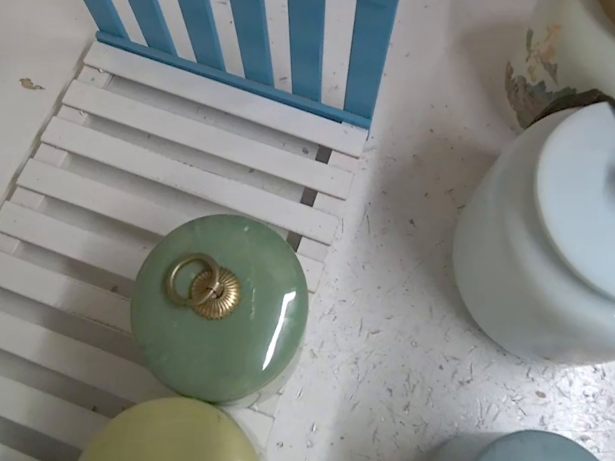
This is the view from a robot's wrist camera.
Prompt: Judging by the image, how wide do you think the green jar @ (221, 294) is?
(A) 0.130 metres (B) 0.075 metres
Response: B

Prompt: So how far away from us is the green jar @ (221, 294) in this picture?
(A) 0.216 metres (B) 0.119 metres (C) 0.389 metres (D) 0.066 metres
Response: A

